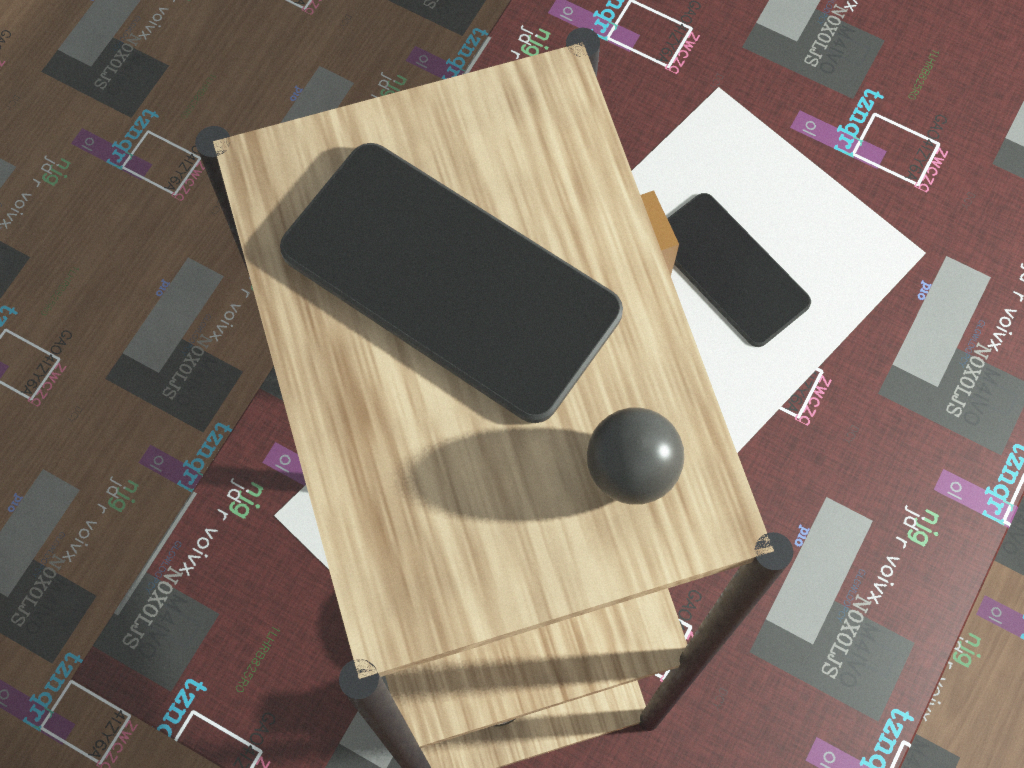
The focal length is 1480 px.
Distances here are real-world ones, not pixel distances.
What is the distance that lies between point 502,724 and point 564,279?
0.630 metres

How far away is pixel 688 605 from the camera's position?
4.211 feet

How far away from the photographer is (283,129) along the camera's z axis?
28.67 inches

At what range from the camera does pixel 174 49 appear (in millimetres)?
2390

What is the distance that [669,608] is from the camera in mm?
959

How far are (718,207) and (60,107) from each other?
134.9 cm

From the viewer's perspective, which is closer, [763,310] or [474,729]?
[474,729]

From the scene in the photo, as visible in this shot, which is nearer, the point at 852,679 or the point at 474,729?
the point at 474,729

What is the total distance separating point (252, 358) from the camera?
221.1 centimetres

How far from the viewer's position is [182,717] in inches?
49.25

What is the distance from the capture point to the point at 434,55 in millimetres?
2387

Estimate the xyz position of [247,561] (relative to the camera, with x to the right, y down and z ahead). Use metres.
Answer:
(-0.232, 0.156, 1.296)

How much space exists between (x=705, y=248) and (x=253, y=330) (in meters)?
1.017

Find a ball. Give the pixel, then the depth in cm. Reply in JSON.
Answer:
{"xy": [635, 456], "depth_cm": 62.8}

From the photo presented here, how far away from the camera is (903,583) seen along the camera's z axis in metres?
1.290

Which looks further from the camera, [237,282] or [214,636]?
[237,282]

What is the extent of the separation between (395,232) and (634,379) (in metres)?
0.133

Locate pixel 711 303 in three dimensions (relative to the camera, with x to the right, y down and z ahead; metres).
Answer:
(0.186, -0.075, 1.375)
